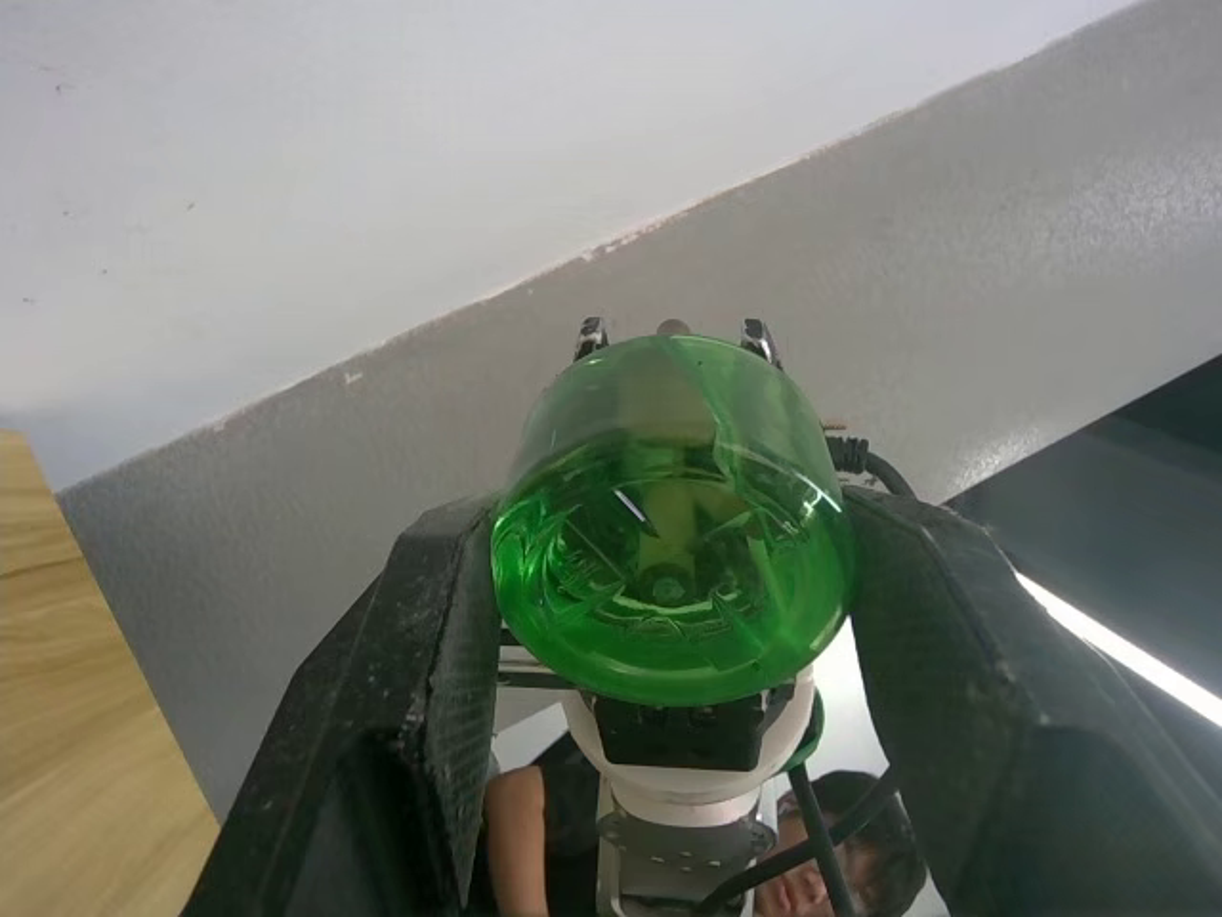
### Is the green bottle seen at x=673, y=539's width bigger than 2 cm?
yes

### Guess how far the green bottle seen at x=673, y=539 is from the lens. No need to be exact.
9 cm

